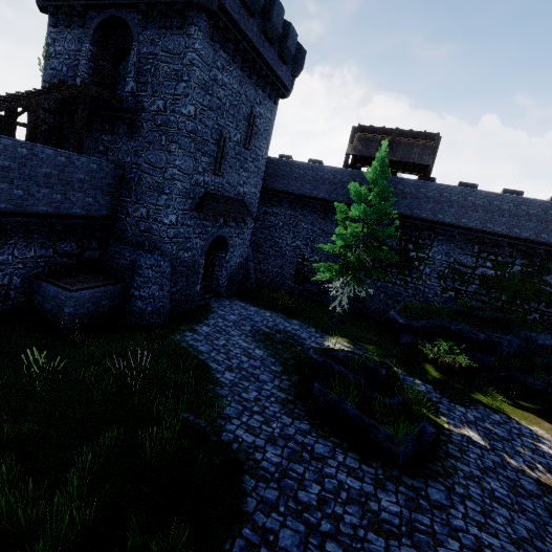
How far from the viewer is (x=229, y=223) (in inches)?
818

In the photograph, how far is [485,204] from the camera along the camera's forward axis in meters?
22.6

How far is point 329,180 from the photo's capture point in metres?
25.8

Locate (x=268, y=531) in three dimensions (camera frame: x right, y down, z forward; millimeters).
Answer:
(-157, 4952, 6809)

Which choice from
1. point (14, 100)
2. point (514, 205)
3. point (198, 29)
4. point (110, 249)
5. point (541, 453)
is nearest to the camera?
point (14, 100)

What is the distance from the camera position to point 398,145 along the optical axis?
25.2m

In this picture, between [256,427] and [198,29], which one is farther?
[198,29]

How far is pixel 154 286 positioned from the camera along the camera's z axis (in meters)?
15.0

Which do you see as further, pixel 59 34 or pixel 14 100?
pixel 59 34

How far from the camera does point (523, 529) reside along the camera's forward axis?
8.24m

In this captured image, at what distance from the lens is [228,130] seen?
17684 millimetres

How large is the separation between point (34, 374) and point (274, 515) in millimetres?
7919

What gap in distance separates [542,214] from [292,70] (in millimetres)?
18415

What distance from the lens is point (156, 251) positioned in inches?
615

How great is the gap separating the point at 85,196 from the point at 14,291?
15.8 feet

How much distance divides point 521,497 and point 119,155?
63.6 feet

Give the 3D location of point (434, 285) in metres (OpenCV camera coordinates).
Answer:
(11.34, 0.62, 24.75)

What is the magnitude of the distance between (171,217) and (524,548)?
50.1ft

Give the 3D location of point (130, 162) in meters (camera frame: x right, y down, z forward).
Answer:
(-7.02, -5.46, 15.56)

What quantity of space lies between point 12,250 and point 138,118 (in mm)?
7896

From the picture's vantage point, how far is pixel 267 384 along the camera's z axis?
40.2ft

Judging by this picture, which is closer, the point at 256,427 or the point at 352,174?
the point at 256,427

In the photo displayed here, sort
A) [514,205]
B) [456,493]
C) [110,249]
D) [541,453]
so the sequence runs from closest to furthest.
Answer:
1. [456,493]
2. [541,453]
3. [110,249]
4. [514,205]
